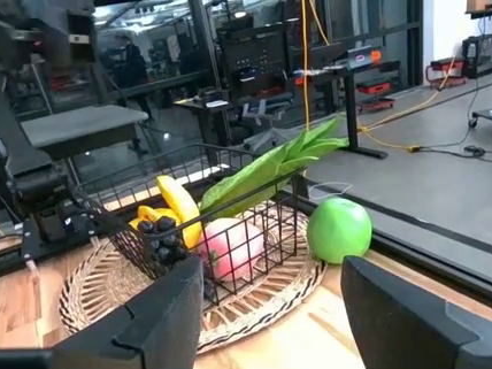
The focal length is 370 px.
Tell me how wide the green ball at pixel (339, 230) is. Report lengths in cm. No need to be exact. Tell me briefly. The green ball at pixel (339, 230) is roughly 8 cm across.
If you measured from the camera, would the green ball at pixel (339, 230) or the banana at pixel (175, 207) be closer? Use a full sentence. Comparing the green ball at pixel (339, 230) and the banana at pixel (175, 207), the smaller distance from the camera belongs to the green ball.
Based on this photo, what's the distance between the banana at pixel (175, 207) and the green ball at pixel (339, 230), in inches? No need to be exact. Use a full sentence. From the banana at pixel (175, 207) to the green ball at pixel (339, 230) it is 9 in.
